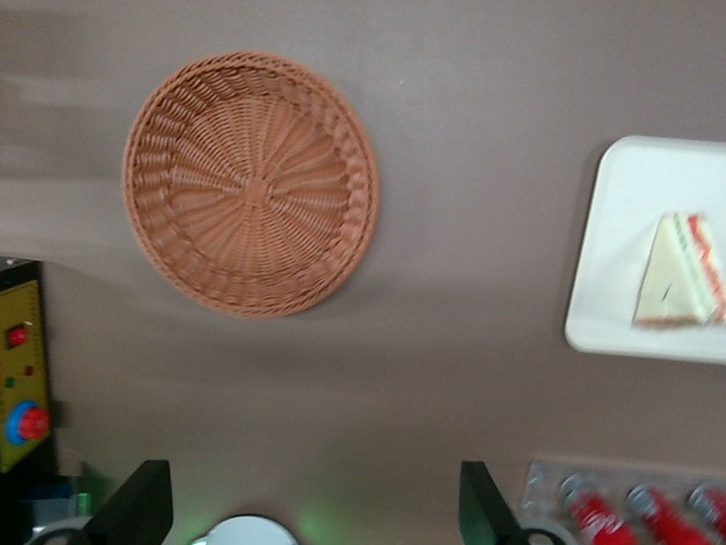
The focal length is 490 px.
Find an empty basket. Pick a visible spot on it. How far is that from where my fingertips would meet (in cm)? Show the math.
Where the fingertips would meet: pixel (319, 469), depth ~ 16.3 cm
Empty basket: pixel (251, 186), depth ~ 59.5 cm
Forward = object depth - fingertip depth = 59.5 - 16.3 = 43.2 cm
Right of the fingertips ~ -11.4 cm
Down from the fingertips ~ -20.4 cm
Distance = sqrt(forward**2 + right**2 + down**2) = sqrt(43.2**2 + (-11.4)**2 + (-20.4)**2) = 49.1 cm
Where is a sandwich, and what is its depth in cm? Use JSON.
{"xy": [683, 269], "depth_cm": 57.6}
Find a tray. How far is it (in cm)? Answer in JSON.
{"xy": [618, 229], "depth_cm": 60.6}
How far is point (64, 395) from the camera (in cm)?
70.1
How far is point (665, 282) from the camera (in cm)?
60.3
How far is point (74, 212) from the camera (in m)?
0.624
